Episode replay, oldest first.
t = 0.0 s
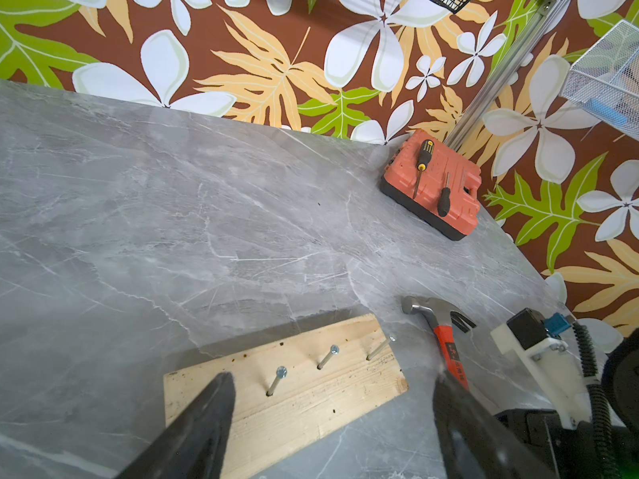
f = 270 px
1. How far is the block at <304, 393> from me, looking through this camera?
22.7 cm
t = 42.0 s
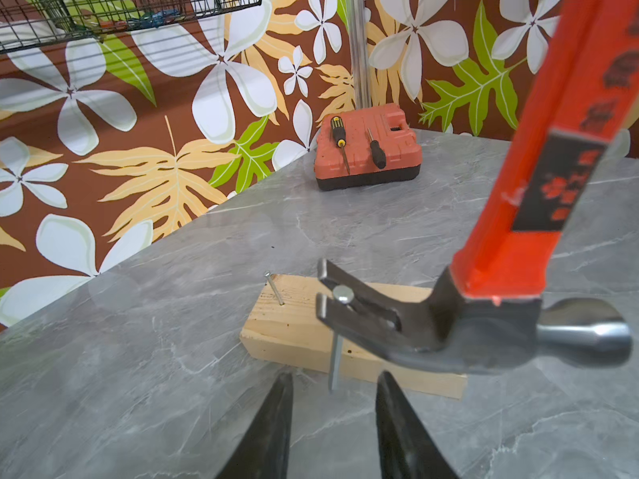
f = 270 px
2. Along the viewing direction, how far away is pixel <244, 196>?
56.3 cm
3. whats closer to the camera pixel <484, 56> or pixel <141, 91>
pixel <141, 91>
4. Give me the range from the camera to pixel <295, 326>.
26.0 cm
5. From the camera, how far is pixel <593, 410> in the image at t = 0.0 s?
19.0 cm
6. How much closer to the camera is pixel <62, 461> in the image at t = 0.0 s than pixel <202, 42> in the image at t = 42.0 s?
27.9 cm
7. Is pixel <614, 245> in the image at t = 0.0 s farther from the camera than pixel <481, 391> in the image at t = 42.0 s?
yes
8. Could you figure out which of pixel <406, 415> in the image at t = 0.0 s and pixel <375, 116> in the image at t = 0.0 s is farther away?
pixel <375, 116> in the image at t = 0.0 s
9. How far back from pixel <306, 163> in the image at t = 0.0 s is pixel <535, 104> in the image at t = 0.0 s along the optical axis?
9.7 cm
